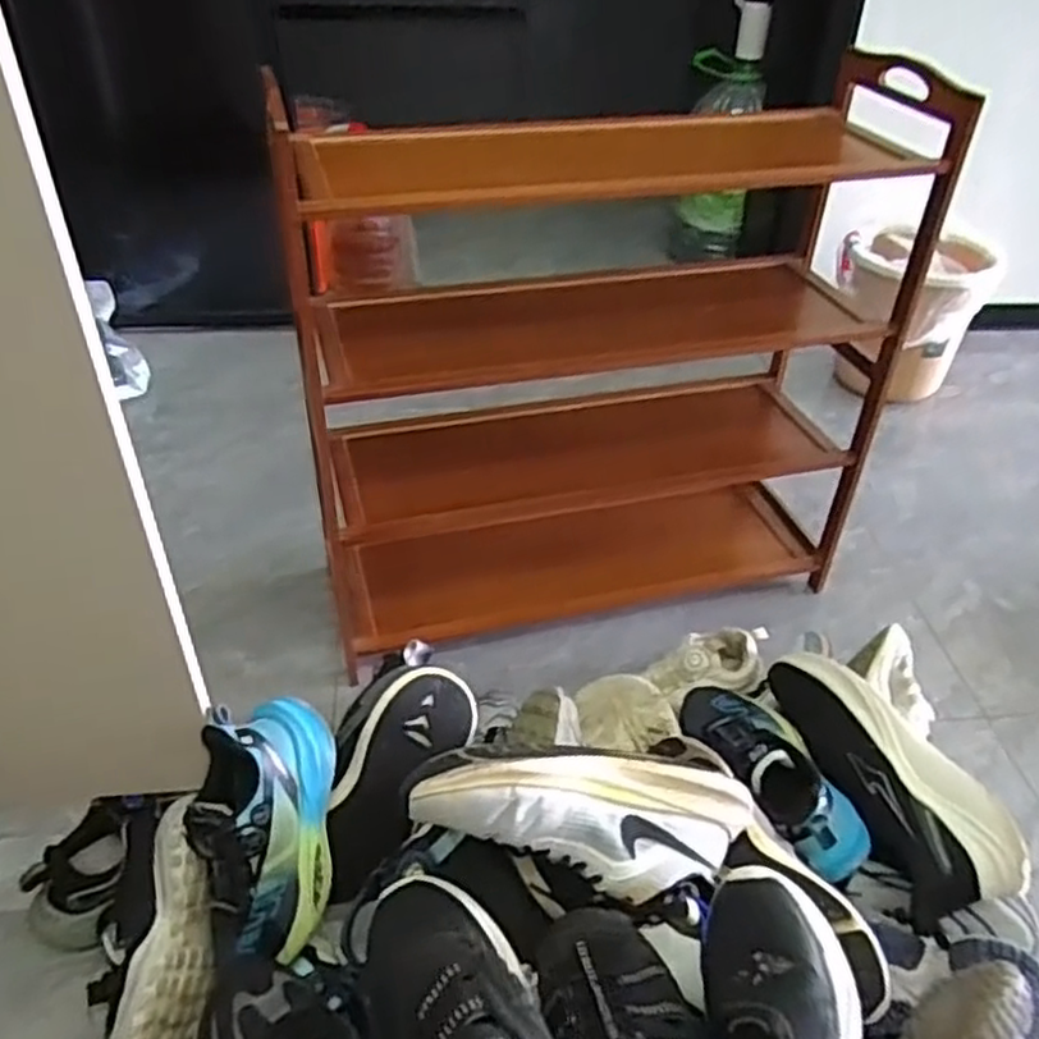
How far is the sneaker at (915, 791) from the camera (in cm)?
84.0
